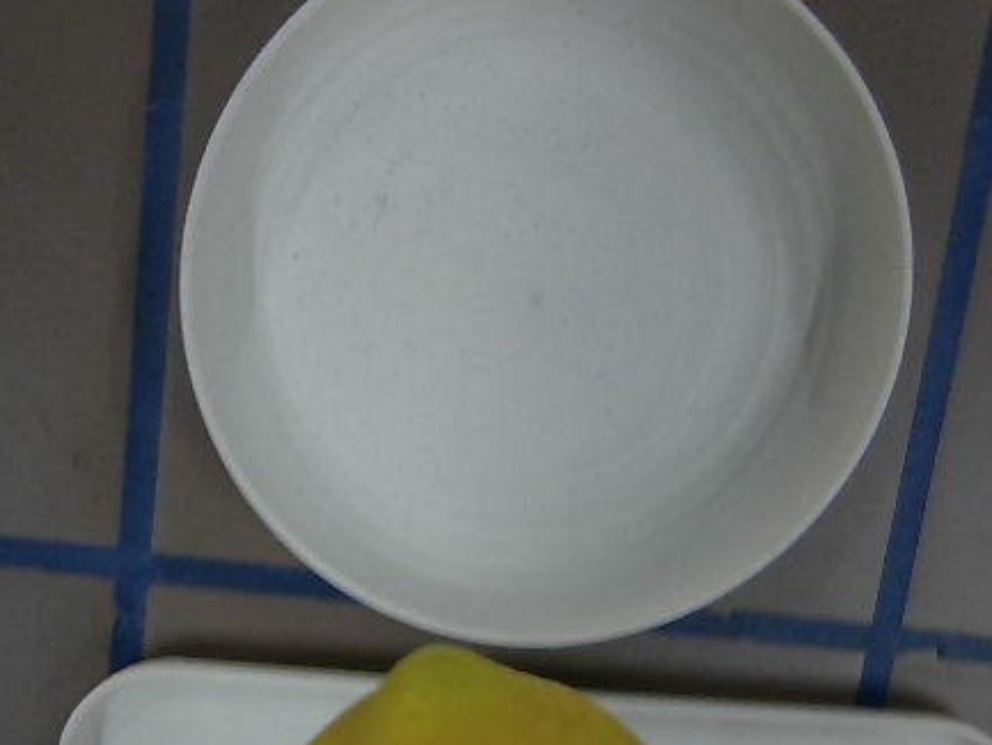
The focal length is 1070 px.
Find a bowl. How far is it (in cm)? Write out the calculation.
Location: (546, 234)
Edges: (182, 276), (910, 276)
Span in the image = 910 - 182 = 728 px
True span ~ 19.6 cm
Distance from the camera = focal length * true span / span in the image = 1070 * 19.6 / 728 = 28.8 cm
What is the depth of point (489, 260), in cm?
30.6
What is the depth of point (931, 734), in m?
0.343
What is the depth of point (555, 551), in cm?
32.1
